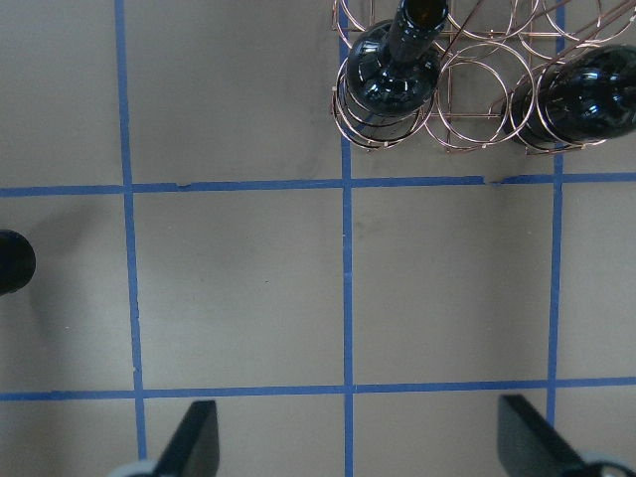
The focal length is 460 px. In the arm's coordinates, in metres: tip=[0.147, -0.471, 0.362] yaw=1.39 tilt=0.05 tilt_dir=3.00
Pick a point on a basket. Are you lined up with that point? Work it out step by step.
Basket: at (477, 94)
Where the gripper would land: (332, 276)
Offset right in the image ≈ 0.162 m
Offset up in the image ≈ 0.198 m
Image right, in the arm's axes = (cos(yaw), sin(yaw)) = (cos(1.39), sin(1.39)) = (0.180, 0.984)
Image up, in the arm's axes = (-sin(yaw), cos(yaw)) = (-0.984, 0.180)
Move = offset right × image right + offset up × image up = 0.162 × (0.180, 0.984) + 0.198 × (-0.984, 0.180) = (-0.166, 0.195) m
Target = tip + move = (0.147, -0.471) + (-0.166, 0.195) = (-0.019, -0.276) m
Length of the move = √((-0.166)² + 0.195²) = 0.256 m
Lined up (within 0.02 m)? 0.256 ≥ 0.02, so no
